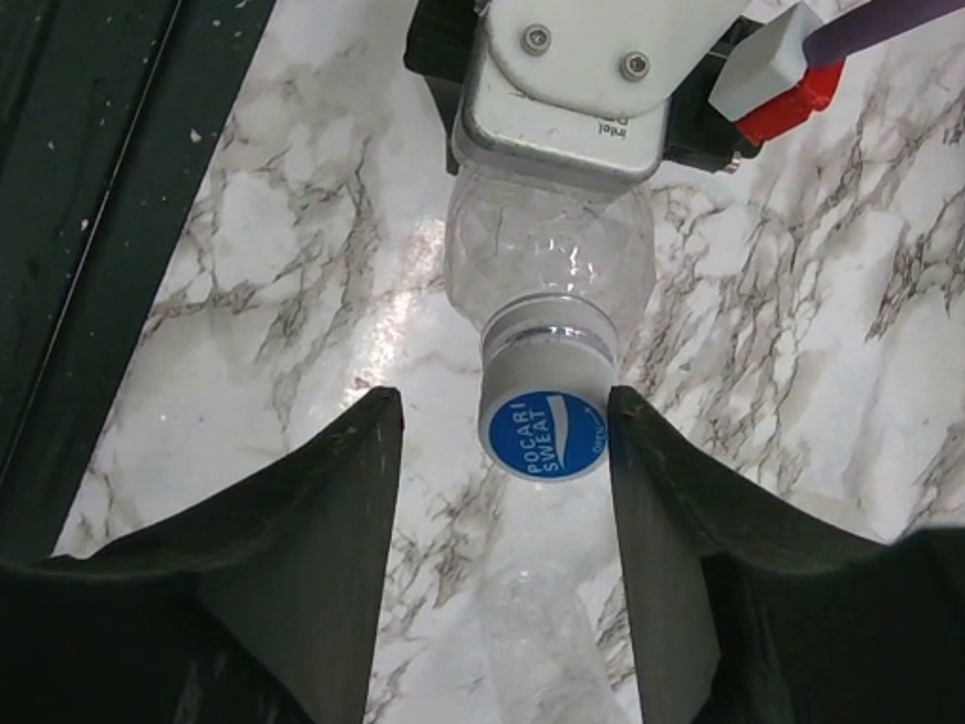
What depth does the camera see the cap at column 551, row 344 at? A rough figure will do. 157 millimeters, roughly.
How far should the end effector advance along its axis to be level with the bottle at column 559, row 709? A rough figure will do. Roughly 12 millimeters.
Sideways move to line up with the cap at column 551, row 344, please. A rough figure will do. 10 millimeters to the right or so.
distance left right from fingers to the bottle at column 559, row 709? A rough figure will do. It comes to 21 millimeters to the right.
